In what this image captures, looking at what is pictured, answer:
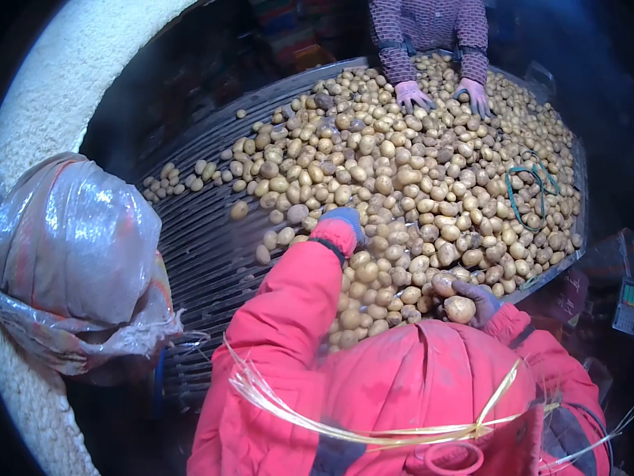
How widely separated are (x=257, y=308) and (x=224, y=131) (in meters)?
0.805

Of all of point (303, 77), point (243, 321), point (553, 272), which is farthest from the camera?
point (303, 77)

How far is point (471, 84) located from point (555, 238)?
1.849ft

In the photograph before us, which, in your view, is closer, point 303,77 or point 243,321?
point 243,321

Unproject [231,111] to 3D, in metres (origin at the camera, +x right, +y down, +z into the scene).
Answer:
(-0.359, -0.510, 0.851)

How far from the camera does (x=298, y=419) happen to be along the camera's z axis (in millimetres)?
104

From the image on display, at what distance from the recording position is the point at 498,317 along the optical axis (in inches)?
13.20

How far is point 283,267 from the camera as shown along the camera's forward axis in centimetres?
35.9

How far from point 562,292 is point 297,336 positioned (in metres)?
1.298

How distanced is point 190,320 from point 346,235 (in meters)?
0.570

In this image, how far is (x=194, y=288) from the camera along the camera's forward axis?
26.84 inches

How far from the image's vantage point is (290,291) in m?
0.332

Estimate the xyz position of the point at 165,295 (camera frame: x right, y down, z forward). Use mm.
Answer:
(-138, 48, 184)

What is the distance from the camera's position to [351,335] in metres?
0.488

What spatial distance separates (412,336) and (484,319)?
8.82 inches

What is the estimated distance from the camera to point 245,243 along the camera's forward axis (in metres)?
0.671

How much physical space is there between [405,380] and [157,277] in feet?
0.819

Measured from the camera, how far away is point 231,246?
68.0 centimetres

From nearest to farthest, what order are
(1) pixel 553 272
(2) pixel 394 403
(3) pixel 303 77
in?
1. (2) pixel 394 403
2. (1) pixel 553 272
3. (3) pixel 303 77

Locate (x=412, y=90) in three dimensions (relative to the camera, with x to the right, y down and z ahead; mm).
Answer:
(287, -475, 630)

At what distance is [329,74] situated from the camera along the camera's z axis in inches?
31.43
